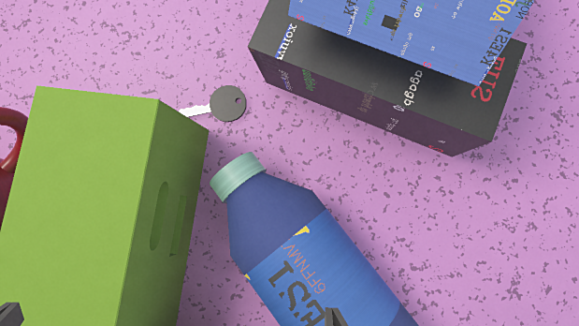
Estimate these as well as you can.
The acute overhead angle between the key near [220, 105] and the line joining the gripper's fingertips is 3°.
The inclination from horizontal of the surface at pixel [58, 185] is 0°.
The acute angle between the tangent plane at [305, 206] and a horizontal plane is 48°.
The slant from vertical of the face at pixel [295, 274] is 85°.
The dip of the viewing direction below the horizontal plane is 82°.
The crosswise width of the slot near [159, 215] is 1.2 centimetres.
